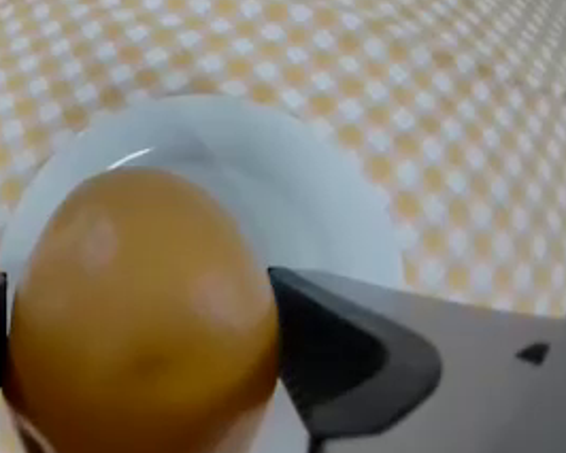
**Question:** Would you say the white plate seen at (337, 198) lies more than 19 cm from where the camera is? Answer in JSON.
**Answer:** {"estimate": false}

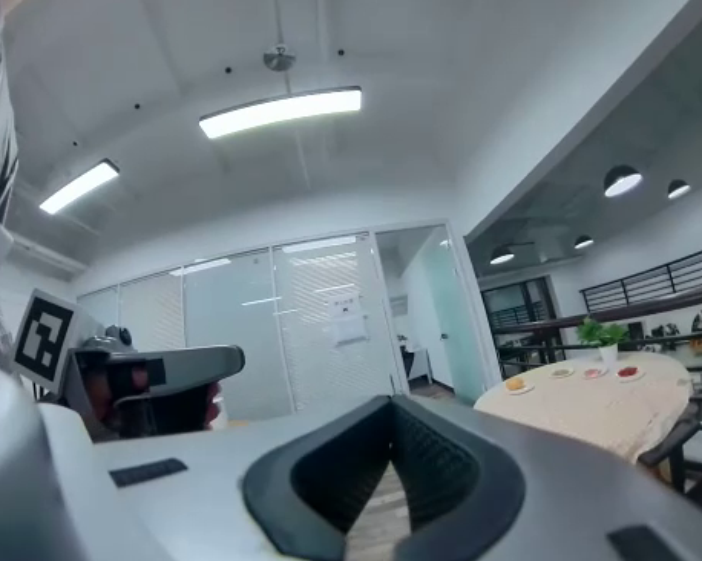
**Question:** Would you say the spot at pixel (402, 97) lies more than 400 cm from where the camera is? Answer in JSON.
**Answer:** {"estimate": false}

